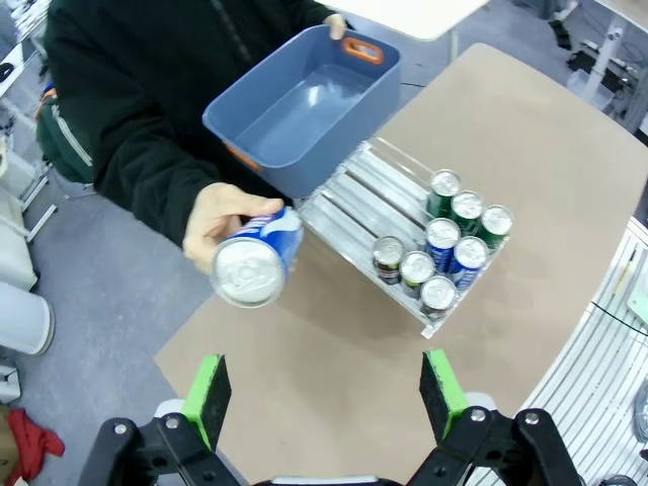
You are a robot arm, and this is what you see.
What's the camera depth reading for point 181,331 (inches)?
28.4 inches
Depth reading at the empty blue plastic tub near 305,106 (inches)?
23.3 inches
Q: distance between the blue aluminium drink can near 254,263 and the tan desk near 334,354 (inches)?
17.9 inches
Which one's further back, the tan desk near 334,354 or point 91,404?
point 91,404
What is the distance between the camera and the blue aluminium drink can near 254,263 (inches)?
9.4 inches
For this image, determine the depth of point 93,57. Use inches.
16.3 inches
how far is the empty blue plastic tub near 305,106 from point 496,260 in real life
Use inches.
17.9 inches
